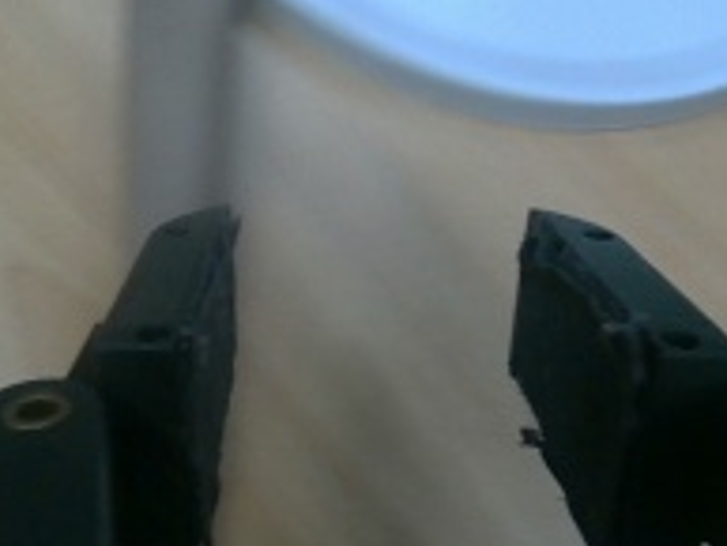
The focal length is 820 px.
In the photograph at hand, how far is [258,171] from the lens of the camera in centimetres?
17.4

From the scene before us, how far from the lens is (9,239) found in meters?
0.159

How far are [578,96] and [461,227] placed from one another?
41 millimetres

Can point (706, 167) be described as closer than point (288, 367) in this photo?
No

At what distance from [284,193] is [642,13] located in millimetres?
96

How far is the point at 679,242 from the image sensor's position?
0.620 ft

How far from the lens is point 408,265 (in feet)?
0.575

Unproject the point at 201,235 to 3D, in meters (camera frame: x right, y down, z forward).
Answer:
(-0.019, -0.004, 0.095)

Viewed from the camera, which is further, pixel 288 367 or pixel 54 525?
pixel 288 367

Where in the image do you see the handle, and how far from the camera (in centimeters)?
[182, 35], 17.2 centimeters

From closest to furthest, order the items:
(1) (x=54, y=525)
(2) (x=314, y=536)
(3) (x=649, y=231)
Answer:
(1) (x=54, y=525), (2) (x=314, y=536), (3) (x=649, y=231)

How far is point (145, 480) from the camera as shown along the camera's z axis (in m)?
0.075

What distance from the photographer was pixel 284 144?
6.97 inches

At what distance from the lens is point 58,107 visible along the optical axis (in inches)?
6.65

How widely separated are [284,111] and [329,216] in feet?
0.086

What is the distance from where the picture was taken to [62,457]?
0.203 feet

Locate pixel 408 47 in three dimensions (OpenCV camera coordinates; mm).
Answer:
(10, -50, 182)

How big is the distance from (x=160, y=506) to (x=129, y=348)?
0.62 inches
